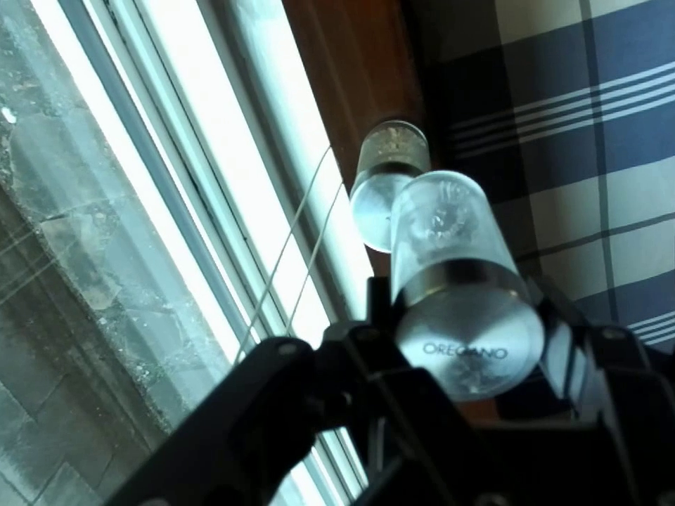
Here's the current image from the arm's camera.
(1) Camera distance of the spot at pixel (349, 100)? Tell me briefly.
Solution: 12.4 inches, roughly.
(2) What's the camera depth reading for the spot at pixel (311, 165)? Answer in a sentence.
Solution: Its depth is about 15.3 inches.
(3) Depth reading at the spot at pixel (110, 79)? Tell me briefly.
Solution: Close to 13.2 inches.
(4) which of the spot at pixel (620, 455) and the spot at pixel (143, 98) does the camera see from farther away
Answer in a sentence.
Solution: It's the spot at pixel (143, 98).
